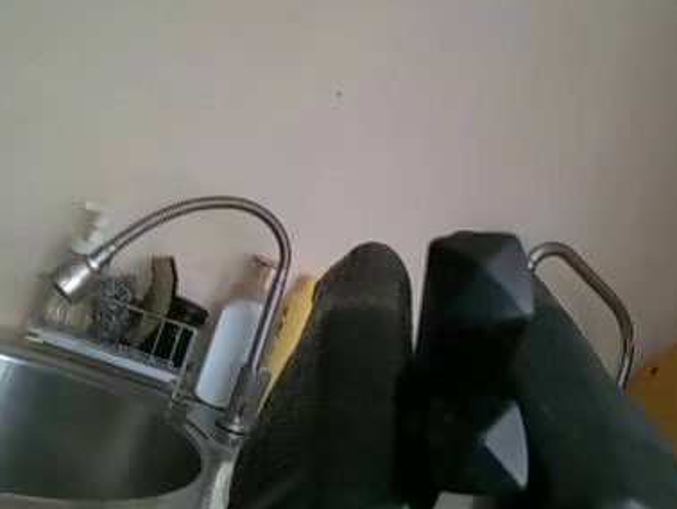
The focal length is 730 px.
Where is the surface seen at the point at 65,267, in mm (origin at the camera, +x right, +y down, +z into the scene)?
(-260, 12, 699)

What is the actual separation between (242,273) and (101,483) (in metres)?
0.295

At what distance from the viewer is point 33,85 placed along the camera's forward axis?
929 millimetres

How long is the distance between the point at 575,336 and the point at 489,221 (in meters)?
0.887

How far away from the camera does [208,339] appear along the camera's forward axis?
3.004 feet

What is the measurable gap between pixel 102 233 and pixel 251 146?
8.50 inches

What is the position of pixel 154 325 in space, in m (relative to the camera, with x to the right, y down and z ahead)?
(-0.219, 0.083, 0.879)

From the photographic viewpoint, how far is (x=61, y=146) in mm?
933

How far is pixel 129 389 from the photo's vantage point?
0.859 metres

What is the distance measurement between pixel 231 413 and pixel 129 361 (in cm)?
14.3

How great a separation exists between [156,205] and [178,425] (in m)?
0.292

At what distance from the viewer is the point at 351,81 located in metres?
0.949

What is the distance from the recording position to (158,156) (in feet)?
3.083

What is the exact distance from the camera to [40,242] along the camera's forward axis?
933mm

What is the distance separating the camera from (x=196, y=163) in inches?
37.10

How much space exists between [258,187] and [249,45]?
187 mm

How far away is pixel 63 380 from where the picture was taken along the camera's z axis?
841 millimetres

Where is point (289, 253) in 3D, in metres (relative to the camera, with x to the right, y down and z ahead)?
(-0.056, -0.002, 0.832)
